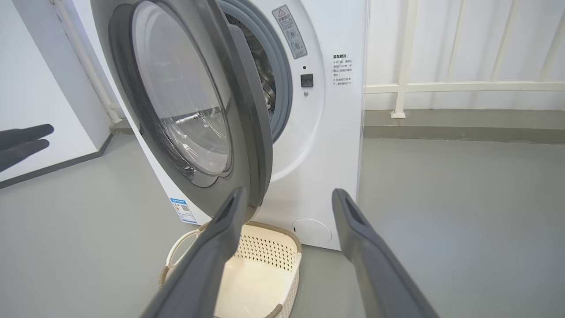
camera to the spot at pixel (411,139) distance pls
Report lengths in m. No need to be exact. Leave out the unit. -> 1.07
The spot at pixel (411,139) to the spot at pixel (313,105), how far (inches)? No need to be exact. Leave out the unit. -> 35
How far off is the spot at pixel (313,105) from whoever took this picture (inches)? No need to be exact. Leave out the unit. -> 16
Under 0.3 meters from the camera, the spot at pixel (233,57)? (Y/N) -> Y.
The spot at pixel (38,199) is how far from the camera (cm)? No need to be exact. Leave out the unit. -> 106
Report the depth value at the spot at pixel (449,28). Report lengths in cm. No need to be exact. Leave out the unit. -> 91
